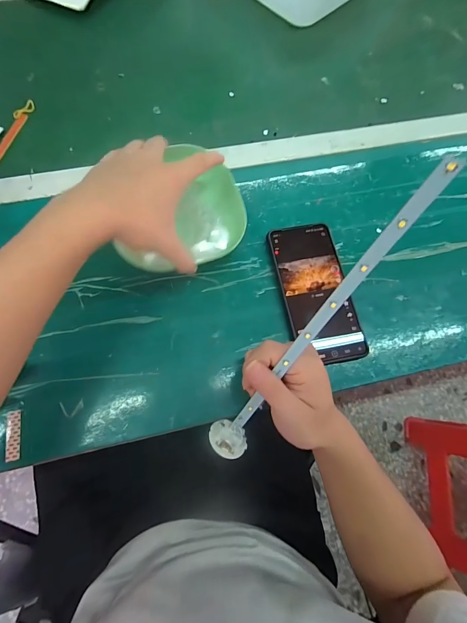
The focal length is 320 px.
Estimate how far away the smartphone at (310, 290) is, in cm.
36.7
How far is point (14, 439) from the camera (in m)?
0.310
